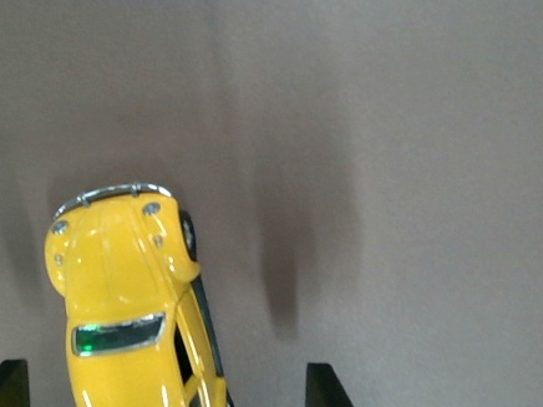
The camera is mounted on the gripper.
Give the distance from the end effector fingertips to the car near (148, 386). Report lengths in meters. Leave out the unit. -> 0.031
